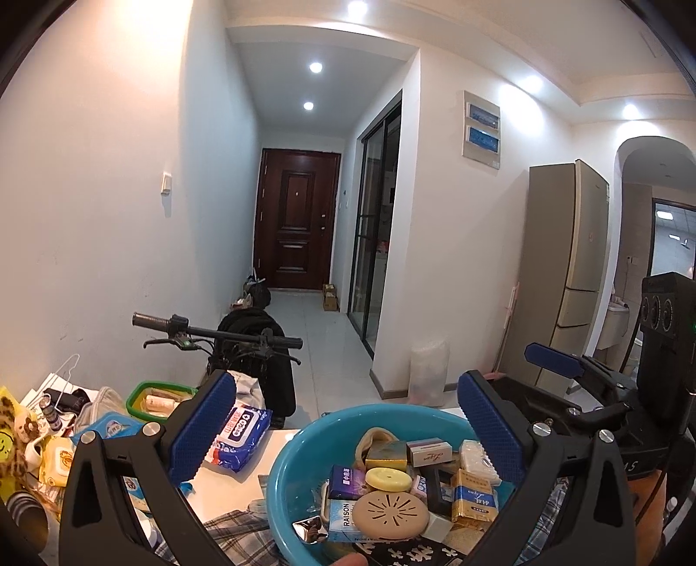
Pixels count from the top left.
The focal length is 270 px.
Query: What's the distance from my viewpoint to pixel (154, 237), in metres? Leave out the unit.
Result: 0.90
Query: I want to know how far pixel (529, 190) is from pixel (534, 434). [metres] Leave out the unit.
Result: 2.06
Query: distance camera pixel (223, 353)
[metres] Leave out the unit.
Result: 0.65
Query: Range to pixel (329, 220), in metres? Leave out the unit.
Result: 3.94
Query: Relative to the camera, is pixel (534, 434) nearer than pixel (276, 266)? True or false?
Result: true
Query: Could you estimate how far pixel (243, 136) is from the camera, in metres? Leave out the unit.
Result: 2.19
Query: What depth would a depth sensor at the camera report for pixel (529, 190), in metres? Leave out the unit.
Result: 1.50
Query: Distance of pixel (243, 136) relative to pixel (276, 266), in metres? Leave out the unit.
Result: 2.12
